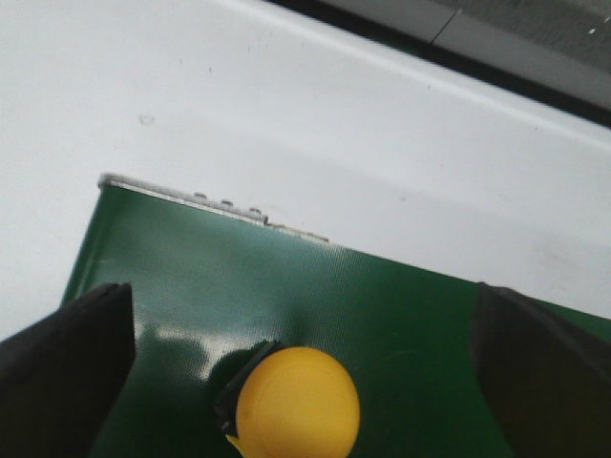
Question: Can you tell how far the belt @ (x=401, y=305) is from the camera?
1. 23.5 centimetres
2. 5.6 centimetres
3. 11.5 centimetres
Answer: 1

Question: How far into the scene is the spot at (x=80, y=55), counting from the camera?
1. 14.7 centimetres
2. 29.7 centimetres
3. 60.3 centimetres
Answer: 2

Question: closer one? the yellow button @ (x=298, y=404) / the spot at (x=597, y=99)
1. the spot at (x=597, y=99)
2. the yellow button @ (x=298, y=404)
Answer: 2

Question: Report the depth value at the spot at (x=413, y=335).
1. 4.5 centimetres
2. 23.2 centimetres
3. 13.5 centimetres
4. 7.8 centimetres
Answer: 2

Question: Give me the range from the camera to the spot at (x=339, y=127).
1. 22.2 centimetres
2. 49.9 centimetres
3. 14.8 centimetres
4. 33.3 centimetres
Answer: 4

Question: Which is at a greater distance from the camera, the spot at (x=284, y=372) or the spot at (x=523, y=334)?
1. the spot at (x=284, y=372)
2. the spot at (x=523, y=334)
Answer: 1

